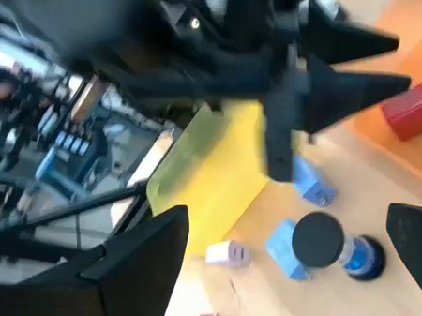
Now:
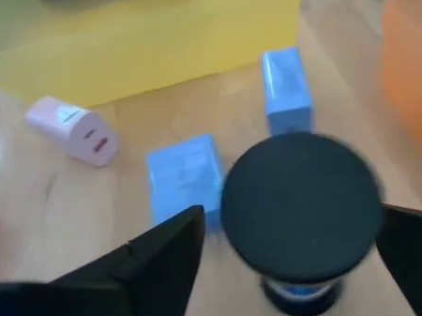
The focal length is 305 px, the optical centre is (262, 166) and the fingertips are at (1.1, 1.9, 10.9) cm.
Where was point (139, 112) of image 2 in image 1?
[247, 224]
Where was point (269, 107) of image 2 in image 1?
[300, 193]
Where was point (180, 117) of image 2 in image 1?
[266, 215]
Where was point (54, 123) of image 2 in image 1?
[220, 257]
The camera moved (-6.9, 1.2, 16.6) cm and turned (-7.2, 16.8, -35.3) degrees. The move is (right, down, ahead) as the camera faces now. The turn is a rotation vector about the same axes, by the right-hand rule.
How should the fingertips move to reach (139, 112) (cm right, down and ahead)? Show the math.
In image 1: (247, 224)
Lens distortion: small
Corrected for the turn = (247, 224) rotated by (7.2, -16.8, 35.3) degrees = (138, 142)
Disparity in y = 142 - 112 = 30 px
Pixels from centre = 142 - 166 = -24 px
Depth = (focal length * move down - pixels from centre * move ahead) / disparity = (305 * 1.2 - (-24) * 16.6) / 30 = (366 - (-398.4)) / 30 = 764.4 / 30 = 25.5 cm
Right of the camera = (x - centre x) * depth / focal length = (139 - 262) * 25.5 / 305 = -10.3 cm
Down from the camera = (y - centre y) * depth / focal length = (112 - 166) * 25.5 / 305 = -4.5 cm
Offset = (right, down, depth) - fingertips = (-10.3, -4.5, 25.5) - (1.1, 1.9, 10.9) = (-11.4, -6.4, 14.6) cm
Between the fingers? no
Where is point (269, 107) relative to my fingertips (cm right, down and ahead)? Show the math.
In image 1: (300, 193)
Lens distortion: small
Corrected for the turn = (300, 193) rotated by (7.2, -16.8, 35.3) degrees = (204, 147)
Disparity in x = 204 - 269 = -65 px
Pixels from centre = 204 - 262 = -58 px
Depth = (focal length * move right - pixels from centre * move ahead) / disparity = (305 * (-6.9) - (-58) * 16.6) / (-65) = (-2104.5 - (-962.8)) / (-65) = -1141.7 / (-65) = 17.6 cm
Right of the camera = (x - centre x) * depth / focal length = (269 - 262) * 17.6 / 305 = 0.4 cm
Down from the camera = (y - centre y) * depth / focal length = (107 - 166) * 17.6 / 305 = -3.4 cm
Offset = (right, down, depth) - fingertips = (0.4, -3.4, 17.6) - (1.1, 1.9, 10.9) = (-0.7, -5.3, 6.7) cm
Between the fingers? no
